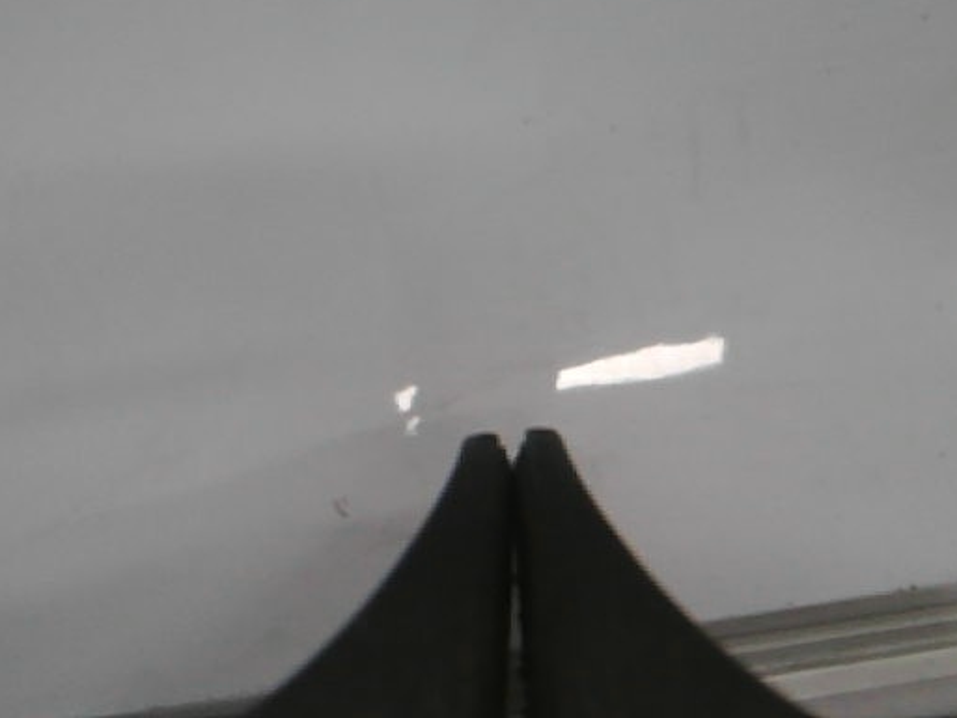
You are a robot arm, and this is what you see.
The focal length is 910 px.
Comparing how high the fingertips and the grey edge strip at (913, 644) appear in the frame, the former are higher.
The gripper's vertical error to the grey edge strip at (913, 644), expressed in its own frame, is 3.6 centimeters down.
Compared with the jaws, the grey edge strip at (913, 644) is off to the right.
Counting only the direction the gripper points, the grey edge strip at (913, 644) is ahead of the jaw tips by 1.3 centimeters.
